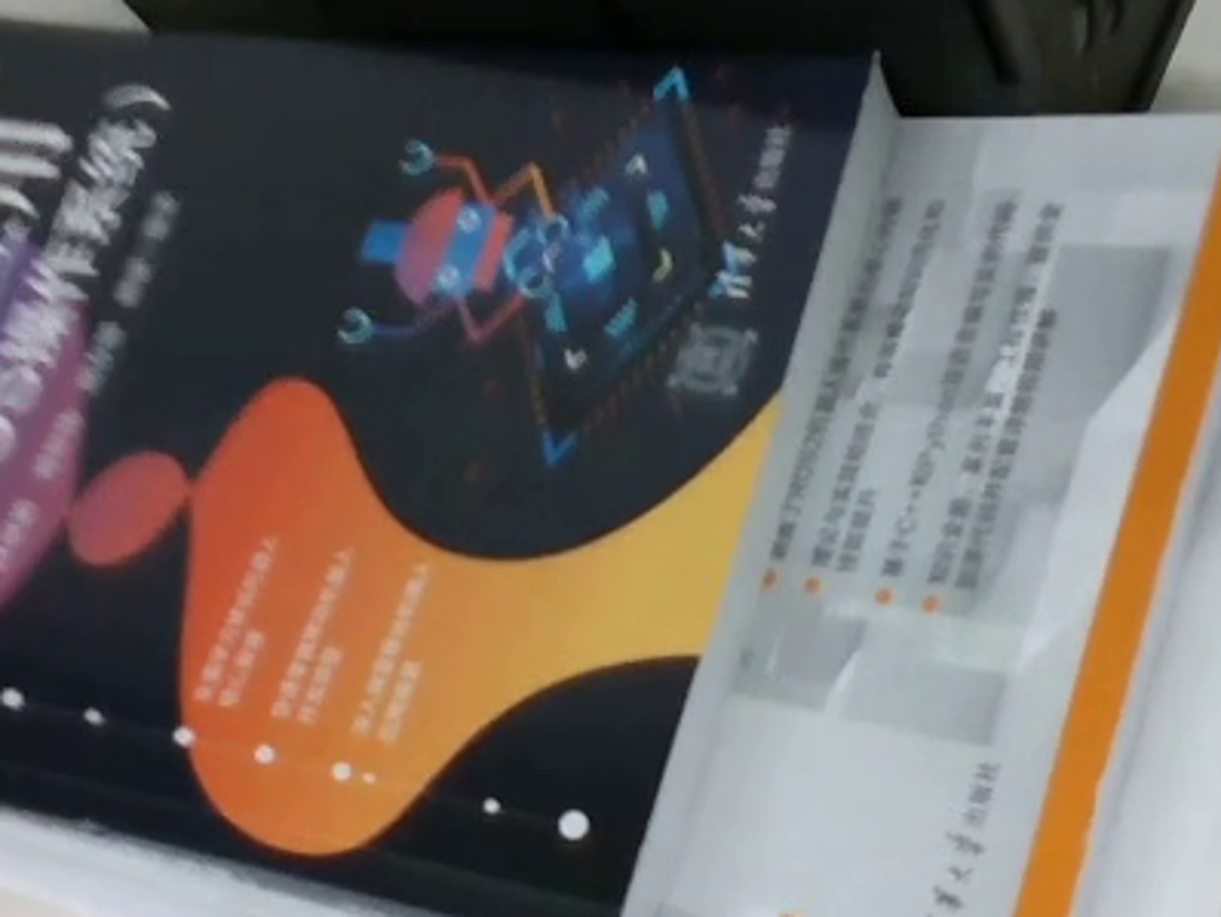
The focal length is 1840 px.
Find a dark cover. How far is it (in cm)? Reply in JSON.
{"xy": [292, 538], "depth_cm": 35.4}
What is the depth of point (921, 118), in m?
0.342
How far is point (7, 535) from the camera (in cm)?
38.5
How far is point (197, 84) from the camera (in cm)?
41.2
